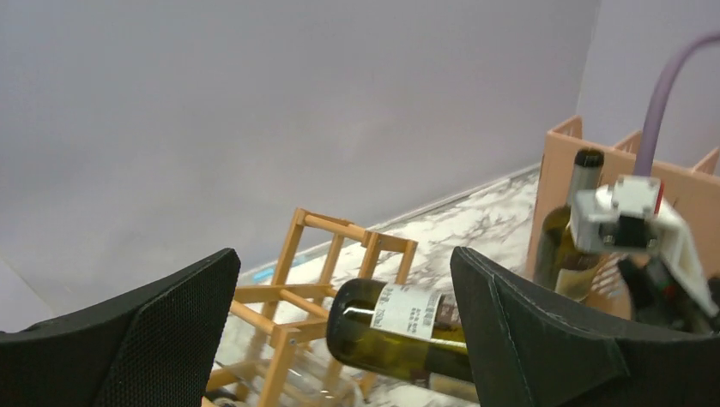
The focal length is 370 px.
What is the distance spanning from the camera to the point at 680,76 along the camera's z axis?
70.1 centimetres

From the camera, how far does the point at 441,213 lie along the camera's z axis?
831 millimetres

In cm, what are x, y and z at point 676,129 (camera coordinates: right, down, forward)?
(63.7, -14.8, 73.7)

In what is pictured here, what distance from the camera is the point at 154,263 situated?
0.681 m

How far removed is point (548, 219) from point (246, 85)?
1.596 ft

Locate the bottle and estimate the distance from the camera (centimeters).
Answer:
(398, 328), 27.1 centimeters

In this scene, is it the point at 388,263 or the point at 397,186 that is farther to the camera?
the point at 397,186

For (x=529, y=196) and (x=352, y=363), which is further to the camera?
(x=529, y=196)

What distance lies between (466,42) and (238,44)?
0.421 metres

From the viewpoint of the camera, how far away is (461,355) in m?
0.256

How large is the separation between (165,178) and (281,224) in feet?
0.742

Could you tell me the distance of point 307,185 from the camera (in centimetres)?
72.7

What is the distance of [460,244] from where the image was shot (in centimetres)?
73.9

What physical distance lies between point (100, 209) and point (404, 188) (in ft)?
1.863

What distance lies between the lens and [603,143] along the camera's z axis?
894 mm

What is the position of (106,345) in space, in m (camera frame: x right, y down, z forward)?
(-0.048, 0.027, 0.069)

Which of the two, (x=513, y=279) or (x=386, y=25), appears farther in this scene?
(x=386, y=25)

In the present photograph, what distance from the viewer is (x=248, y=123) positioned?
626 mm

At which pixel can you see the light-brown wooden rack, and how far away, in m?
[288,247], 0.489 m
